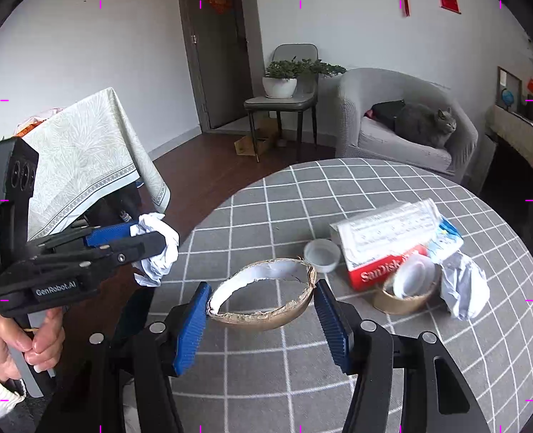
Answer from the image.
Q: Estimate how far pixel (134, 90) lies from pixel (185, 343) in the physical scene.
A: Best guess: 2.073m.
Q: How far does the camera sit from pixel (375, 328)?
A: 0.068m.
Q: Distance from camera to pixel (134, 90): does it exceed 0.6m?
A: Yes.
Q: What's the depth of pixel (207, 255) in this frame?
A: About 0.196m from the camera.
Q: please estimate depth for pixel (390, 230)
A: About 0.125m from the camera.
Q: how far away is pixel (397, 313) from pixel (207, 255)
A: 0.171m
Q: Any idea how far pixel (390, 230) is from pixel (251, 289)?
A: approx 0.112m
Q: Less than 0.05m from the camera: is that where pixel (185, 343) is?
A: No.
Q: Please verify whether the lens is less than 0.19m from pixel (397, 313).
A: Yes.
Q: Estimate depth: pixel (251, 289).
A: The camera is 0.166m from pixel (251, 289).
